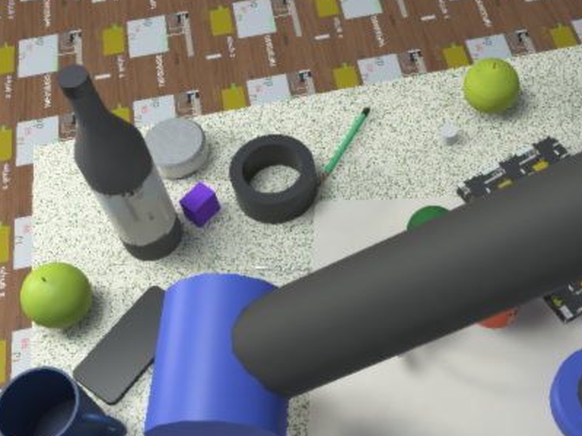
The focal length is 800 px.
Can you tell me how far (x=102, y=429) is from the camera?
0.888m

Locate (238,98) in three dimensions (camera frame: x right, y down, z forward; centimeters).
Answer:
(-12.9, -30.0, 203.1)

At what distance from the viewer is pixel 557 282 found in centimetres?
44.0

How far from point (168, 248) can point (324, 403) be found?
28.0 cm

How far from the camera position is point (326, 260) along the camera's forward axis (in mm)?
996

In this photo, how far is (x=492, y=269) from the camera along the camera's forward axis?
0.437 metres

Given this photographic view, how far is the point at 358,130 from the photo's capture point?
3.604ft

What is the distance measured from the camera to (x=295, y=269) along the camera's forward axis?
39.03 inches

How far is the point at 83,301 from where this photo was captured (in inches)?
37.67

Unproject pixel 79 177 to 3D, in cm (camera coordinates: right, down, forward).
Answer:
(-28.2, -5.5, 110.9)

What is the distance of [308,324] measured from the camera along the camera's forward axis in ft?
1.565

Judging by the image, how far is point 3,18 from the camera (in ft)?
7.460

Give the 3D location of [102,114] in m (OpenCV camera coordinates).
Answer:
(-0.189, -0.105, 0.831)
